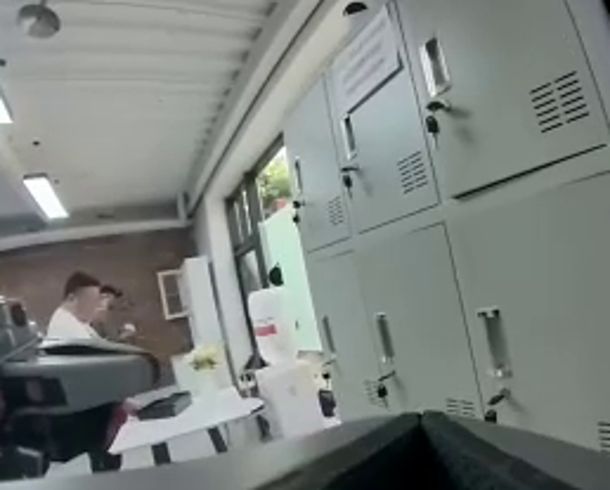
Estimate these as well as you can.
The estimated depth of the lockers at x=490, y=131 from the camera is 43.8 centimetres.
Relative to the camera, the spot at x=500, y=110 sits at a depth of 42.0 centimetres.
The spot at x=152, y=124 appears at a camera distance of 319.6 centimetres.
